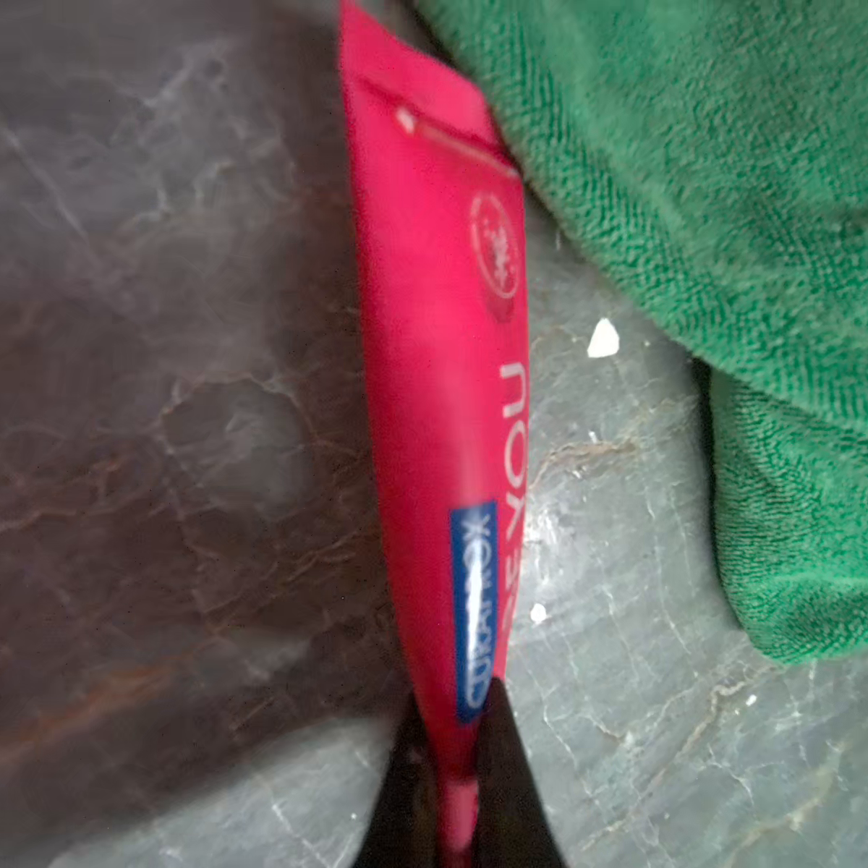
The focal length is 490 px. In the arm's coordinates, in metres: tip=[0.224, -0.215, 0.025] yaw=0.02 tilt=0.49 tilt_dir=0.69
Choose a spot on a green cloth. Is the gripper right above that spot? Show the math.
Green cloth: at (857, 185)
Where the gripper would land: (427, 656)
Offset right in the image ~ 0.077 m
Offset up in the image ~ 0.093 m
Image right, in the arm's axes = (cos(yaw), sin(yaw)) = (cos(0.02), sin(0.02)) = (1.000, 0.020)
Image up, in the arm's axes = (-sin(yaw), cos(yaw)) = (-0.020, 1.000)
Move = offset right * image right + offset up * image up = 0.077 * (1.000, 0.020) + 0.093 * (-0.020, 1.000) = (0.075, 0.095) m
Goal = tip + move = (0.224, -0.215) + (0.075, 0.095) = (0.299, -0.120) m
Length of the move = sqrt(0.075**2 + 0.095**2) = 0.121 m
Lined up (within 0.02 m)? 0.121 >= 0.02, so no
